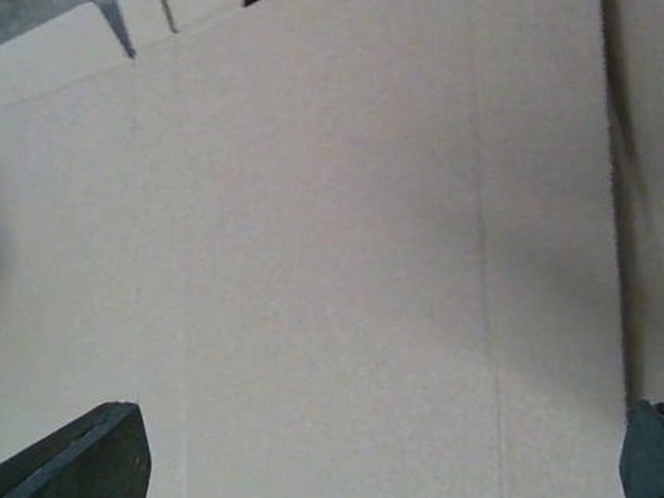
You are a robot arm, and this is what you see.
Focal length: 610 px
<question>What distance separates the point at [421, 221] from the camera? Answer in a sentence.</question>
<answer>It's 7.0 inches away.</answer>
<question>What's the distance between the point at [38, 177] and the point at [379, 41]? Tell me briefly.</question>
<answer>Roughly 7.7 inches.</answer>
<question>how far the point at [188, 374] from the point at [280, 222]
Tell me briefly.</question>
<answer>approx 2.9 inches</answer>
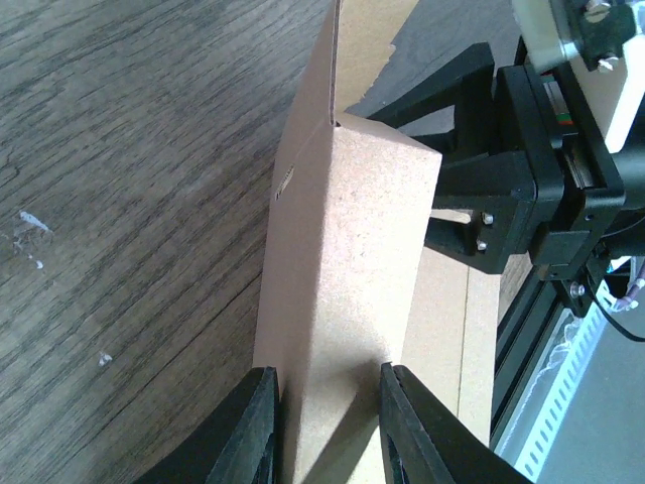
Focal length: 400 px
<question>What distance separates the point at [630, 393] from the camera? Answer in a sentence.</question>
<answer>It's 17.5 inches away.</answer>
<question>What's the distance between the point at [357, 263] and the point at [630, 393]? Tell me briefly.</question>
<answer>Roughly 20.5 inches.</answer>
<question>how far the point at [321, 161] from the point at [363, 431]
Tell me briefly.</question>
<answer>approx 2.5 inches</answer>
